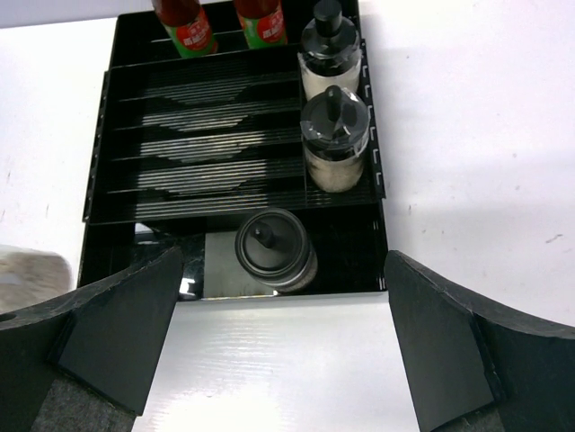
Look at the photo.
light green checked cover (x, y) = not found
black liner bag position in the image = not in the image
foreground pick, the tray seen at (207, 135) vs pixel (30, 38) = tray seen at (207, 135)
